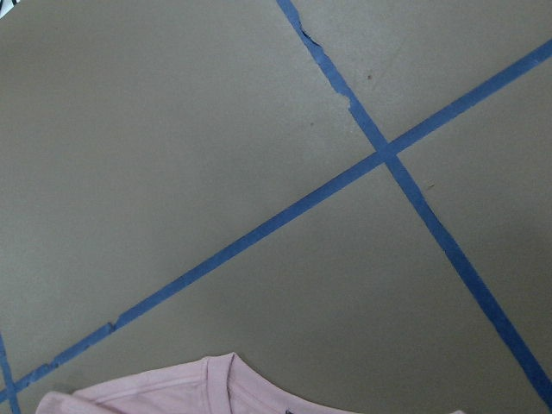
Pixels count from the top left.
pixel (486, 26) depth (from camera) (inches): 11.0
closer: pixel (439, 393) or pixel (46, 103): pixel (439, 393)
estimated depth of pixel (141, 226) (inches): 13.7
straight-line distance pixel (46, 103) to pixel (486, 26) (inches): 16.3
depth reading for pixel (63, 227) (inches): 14.8
pixel (72, 266) camera range (inches): 14.4
line length pixel (353, 326) to pixel (141, 226) (inches): 7.7
pixel (353, 326) distance from lens (inches): 10.7
